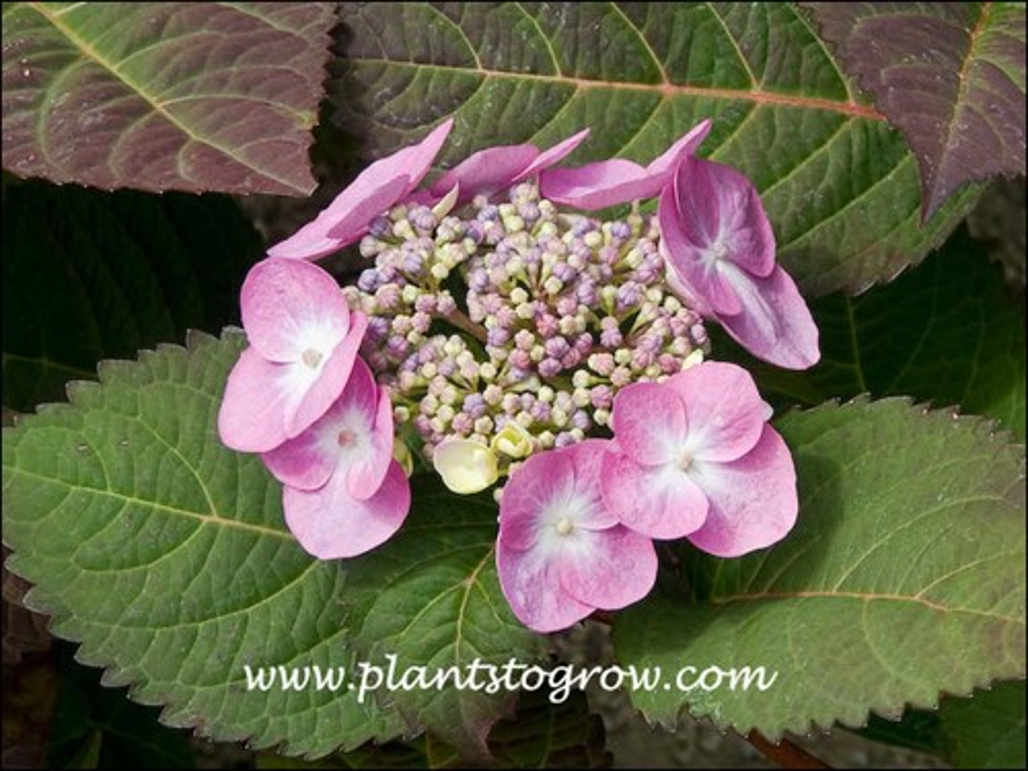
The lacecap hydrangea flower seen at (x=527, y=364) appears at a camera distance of 45.1 cm.
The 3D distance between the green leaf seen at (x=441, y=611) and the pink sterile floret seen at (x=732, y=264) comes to 8.4 cm.
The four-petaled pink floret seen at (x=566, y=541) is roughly 3.0 cm across.
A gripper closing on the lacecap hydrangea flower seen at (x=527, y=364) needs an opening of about 10.0 cm.
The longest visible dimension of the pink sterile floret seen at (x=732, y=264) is 4.3 cm.
